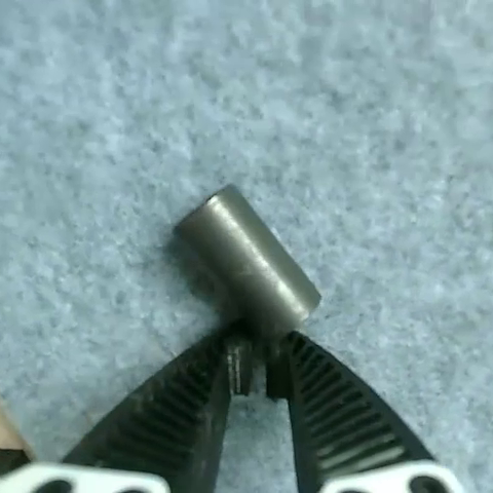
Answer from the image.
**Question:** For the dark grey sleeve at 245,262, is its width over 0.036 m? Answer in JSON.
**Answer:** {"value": false}

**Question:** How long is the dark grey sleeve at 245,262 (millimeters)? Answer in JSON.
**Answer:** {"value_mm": 34}

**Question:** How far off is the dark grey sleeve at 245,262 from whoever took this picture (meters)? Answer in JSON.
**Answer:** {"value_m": 0.102}

